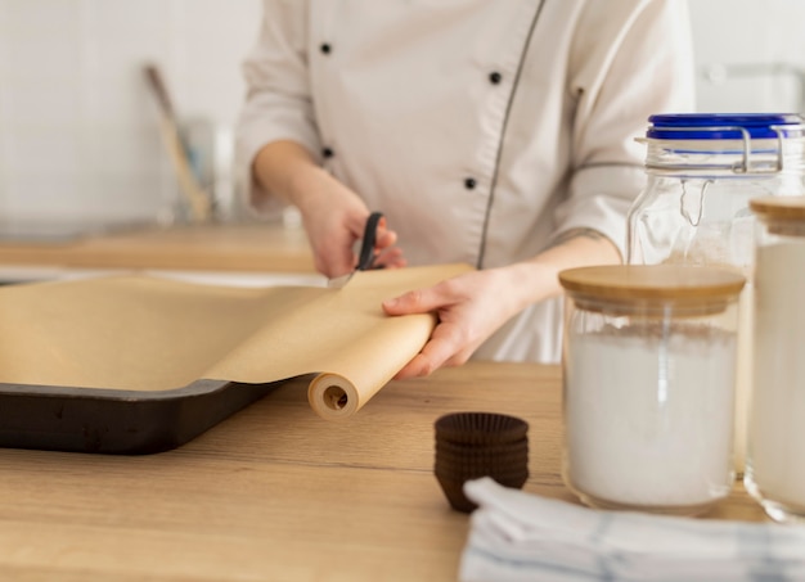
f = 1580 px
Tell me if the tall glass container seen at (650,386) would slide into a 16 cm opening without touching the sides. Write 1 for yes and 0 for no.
1

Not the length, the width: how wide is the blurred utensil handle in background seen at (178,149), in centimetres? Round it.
3

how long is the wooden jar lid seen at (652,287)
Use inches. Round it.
4

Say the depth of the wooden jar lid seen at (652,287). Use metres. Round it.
0.90

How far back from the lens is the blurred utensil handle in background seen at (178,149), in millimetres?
2691

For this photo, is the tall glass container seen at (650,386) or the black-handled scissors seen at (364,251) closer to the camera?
tall glass container

